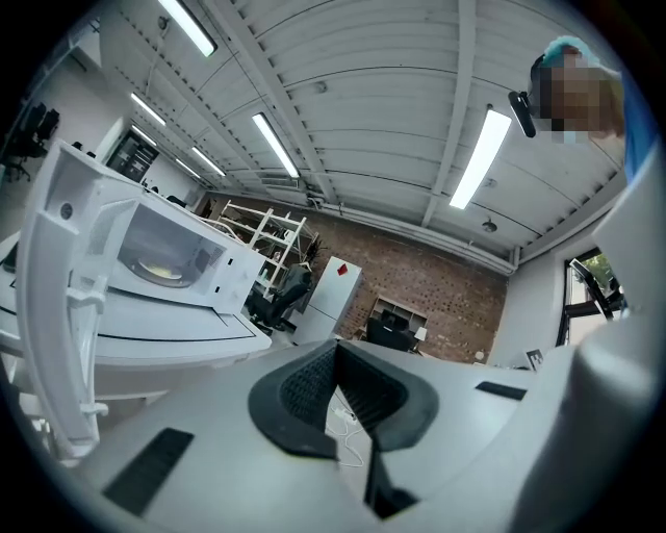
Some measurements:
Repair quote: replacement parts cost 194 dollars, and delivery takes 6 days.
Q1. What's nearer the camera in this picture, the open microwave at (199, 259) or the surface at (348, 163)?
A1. The open microwave at (199, 259)

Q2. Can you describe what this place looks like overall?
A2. It is an indoor workspace seen through a fisheye lens, with a white ribbed ceiling, long bright lights and a brick wall at the back. A white microwave with its door open sits on the left, and a dark gripper is in the foreground. A person with a blurred face is at the upper right, and there are chairs, shelves and a white cabinet in the background.

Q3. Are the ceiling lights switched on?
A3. Yes, they're on.

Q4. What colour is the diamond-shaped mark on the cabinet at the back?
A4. Red.

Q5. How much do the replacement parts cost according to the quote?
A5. The replacement parts cost 194 dollars.

